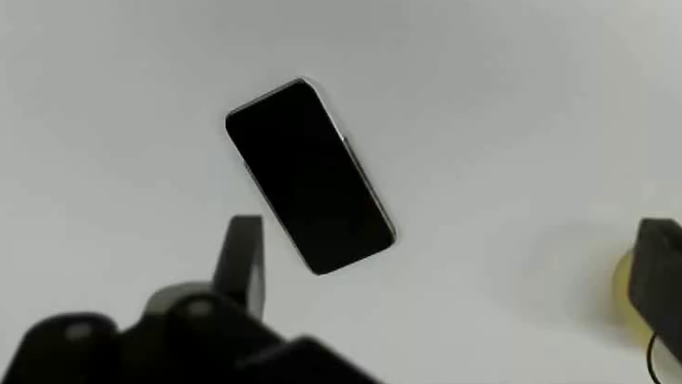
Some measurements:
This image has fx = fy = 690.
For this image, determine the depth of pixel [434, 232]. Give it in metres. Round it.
Approximately 0.53 meters

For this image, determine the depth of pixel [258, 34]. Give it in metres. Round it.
Approximately 0.47 meters

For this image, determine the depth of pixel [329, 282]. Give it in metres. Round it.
Approximately 0.55 meters

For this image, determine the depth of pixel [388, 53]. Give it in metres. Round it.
Approximately 0.47 meters

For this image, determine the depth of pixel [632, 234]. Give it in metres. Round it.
Approximately 0.52 meters

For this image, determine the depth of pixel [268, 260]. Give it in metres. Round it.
Approximately 0.54 meters

